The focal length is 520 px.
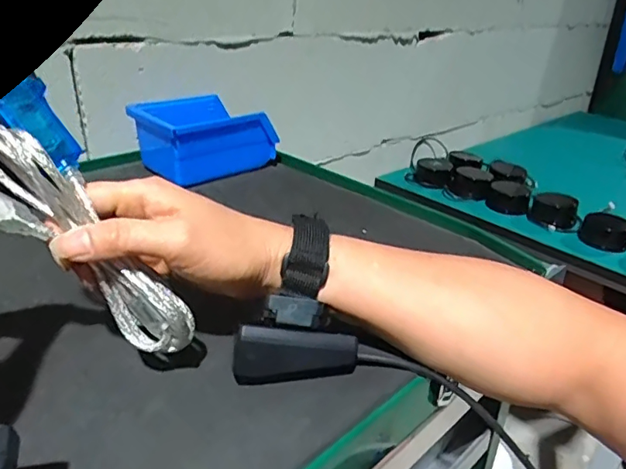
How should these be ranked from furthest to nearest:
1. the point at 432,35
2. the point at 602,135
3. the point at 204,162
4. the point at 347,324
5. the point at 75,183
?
1. the point at 602,135
2. the point at 432,35
3. the point at 204,162
4. the point at 347,324
5. the point at 75,183

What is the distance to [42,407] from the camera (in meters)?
0.293

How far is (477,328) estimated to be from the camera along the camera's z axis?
29.5 centimetres

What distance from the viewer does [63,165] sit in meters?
0.291

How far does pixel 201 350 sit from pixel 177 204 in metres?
0.101

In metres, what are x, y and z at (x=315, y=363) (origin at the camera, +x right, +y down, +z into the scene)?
(0.002, 0.075, 0.300)

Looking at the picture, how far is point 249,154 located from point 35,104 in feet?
1.117

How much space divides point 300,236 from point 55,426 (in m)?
0.164

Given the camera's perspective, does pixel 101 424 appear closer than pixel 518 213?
Yes

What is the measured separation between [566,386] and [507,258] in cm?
16.8

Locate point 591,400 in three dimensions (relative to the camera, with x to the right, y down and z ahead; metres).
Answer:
(0.162, 0.097, 0.292)

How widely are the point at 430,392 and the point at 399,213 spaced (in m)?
0.236

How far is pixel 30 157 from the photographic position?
0.867ft

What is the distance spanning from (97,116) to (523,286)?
0.518 metres

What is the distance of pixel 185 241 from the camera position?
0.275 meters

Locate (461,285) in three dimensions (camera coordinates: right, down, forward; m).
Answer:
(0.090, 0.031, 0.308)

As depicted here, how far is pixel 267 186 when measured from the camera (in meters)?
0.602

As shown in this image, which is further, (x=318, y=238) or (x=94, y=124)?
(x=94, y=124)

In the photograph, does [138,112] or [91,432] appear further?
[138,112]

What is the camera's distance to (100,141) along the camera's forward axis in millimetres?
637

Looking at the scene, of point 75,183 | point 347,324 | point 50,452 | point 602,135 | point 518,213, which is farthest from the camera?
point 602,135

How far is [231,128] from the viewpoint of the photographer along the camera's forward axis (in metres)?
0.593

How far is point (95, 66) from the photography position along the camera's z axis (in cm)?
59.8
